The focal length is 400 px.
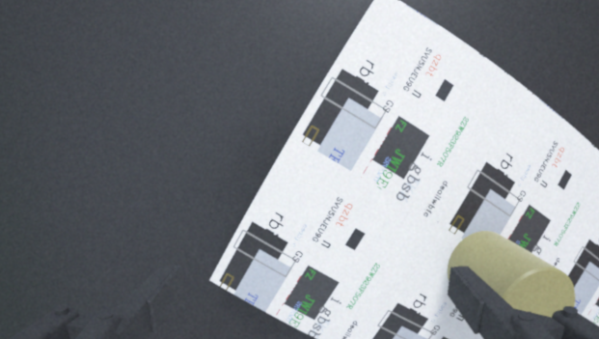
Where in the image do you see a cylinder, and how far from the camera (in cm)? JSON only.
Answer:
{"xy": [514, 273], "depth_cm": 12.7}

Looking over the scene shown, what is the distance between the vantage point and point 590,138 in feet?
0.638

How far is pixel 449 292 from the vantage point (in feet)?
0.429

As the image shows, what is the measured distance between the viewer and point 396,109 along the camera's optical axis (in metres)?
0.179

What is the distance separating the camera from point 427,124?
17.9cm

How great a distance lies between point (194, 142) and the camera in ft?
0.679

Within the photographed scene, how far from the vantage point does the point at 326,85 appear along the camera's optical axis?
180mm

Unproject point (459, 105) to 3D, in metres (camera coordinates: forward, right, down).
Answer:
(0.177, 0.076, -0.031)

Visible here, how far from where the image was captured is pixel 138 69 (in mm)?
205

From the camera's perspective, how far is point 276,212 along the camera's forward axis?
18.6 centimetres

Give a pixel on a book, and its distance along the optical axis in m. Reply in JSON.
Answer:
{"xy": [418, 189], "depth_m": 0.182}

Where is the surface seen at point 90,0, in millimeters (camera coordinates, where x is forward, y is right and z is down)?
(203, -128, -103)
